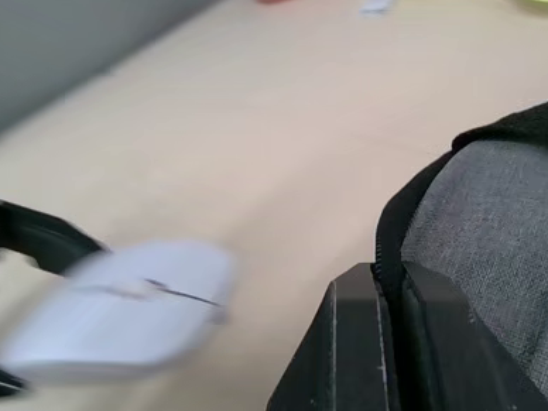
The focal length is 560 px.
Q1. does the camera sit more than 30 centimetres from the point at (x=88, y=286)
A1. no

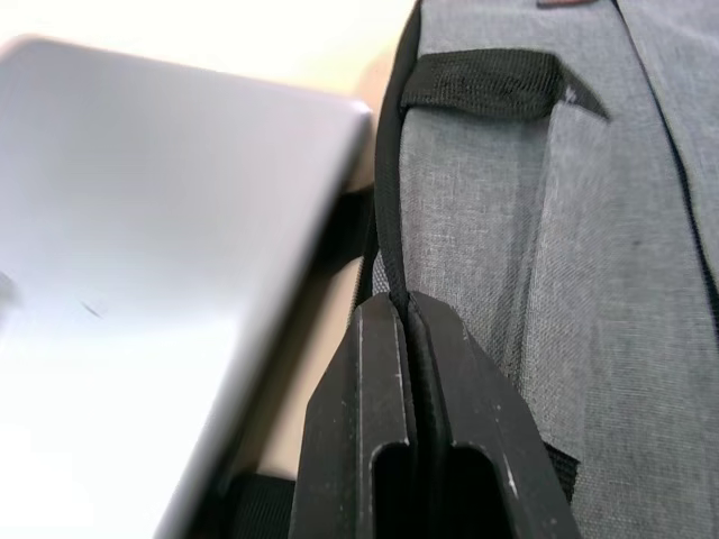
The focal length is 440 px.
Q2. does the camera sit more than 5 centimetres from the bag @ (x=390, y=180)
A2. yes

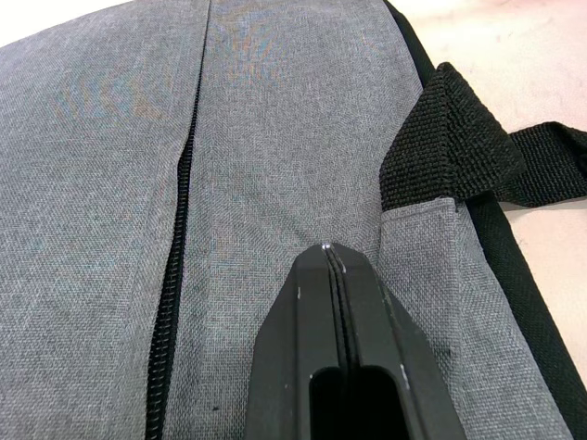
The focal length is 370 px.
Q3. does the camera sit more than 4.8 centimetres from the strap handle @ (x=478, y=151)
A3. yes

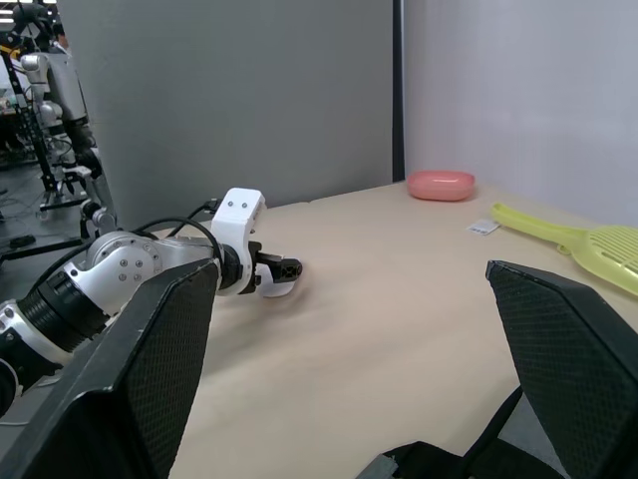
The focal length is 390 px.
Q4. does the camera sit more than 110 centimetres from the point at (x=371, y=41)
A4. no

